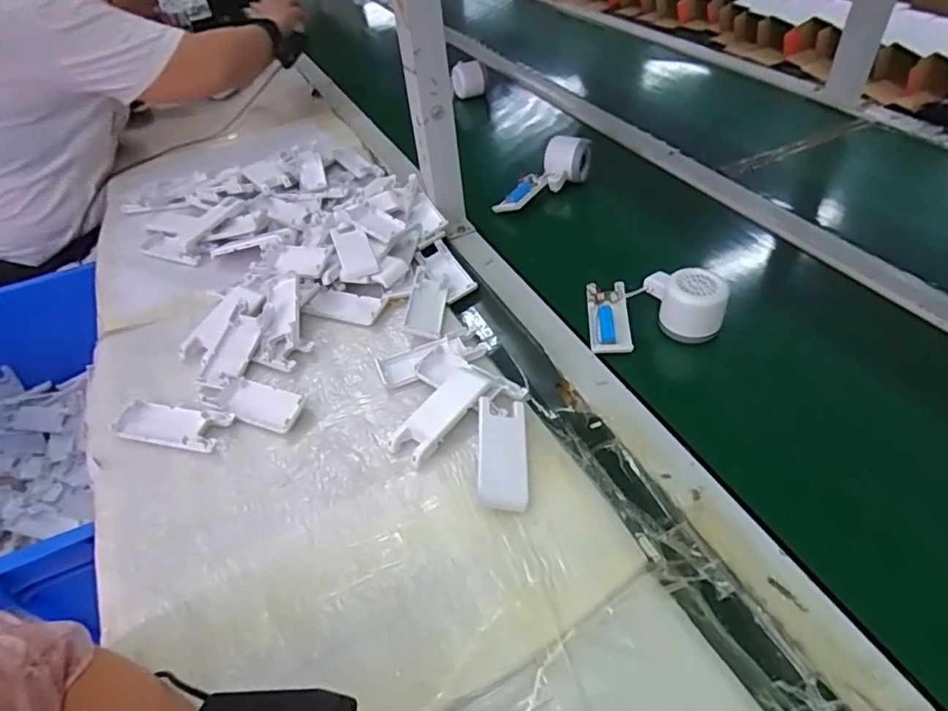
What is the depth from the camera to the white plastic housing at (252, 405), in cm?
52.5
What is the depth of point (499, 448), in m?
0.449
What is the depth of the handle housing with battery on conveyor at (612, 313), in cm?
58.5
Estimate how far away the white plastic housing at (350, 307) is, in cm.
62.7
